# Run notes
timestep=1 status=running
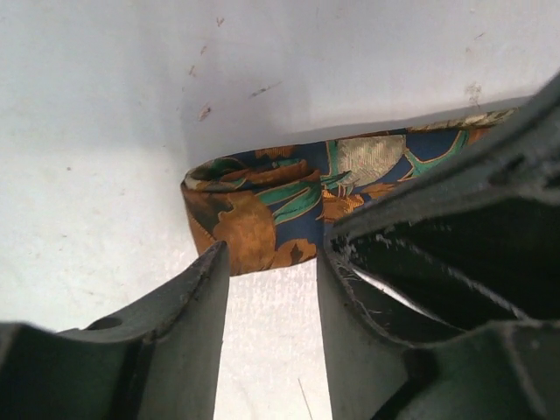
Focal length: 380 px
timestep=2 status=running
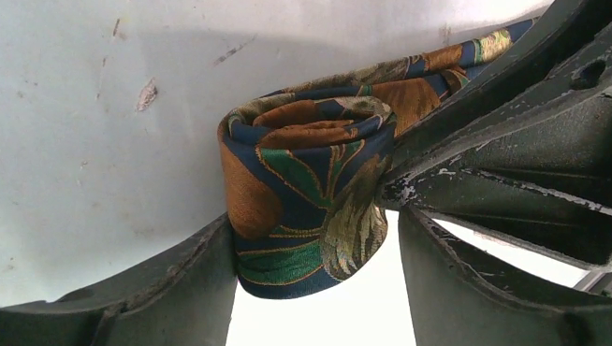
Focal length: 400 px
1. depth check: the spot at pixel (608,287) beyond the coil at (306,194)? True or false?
true
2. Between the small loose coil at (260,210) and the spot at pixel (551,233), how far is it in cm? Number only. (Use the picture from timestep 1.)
10.6
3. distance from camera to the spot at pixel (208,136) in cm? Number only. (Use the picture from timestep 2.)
14.0
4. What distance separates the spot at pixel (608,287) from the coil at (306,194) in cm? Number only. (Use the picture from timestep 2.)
51.9
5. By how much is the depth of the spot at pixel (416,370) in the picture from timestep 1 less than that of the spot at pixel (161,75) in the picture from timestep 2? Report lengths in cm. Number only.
7.8
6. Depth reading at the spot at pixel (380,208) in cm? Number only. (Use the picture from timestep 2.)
14.8
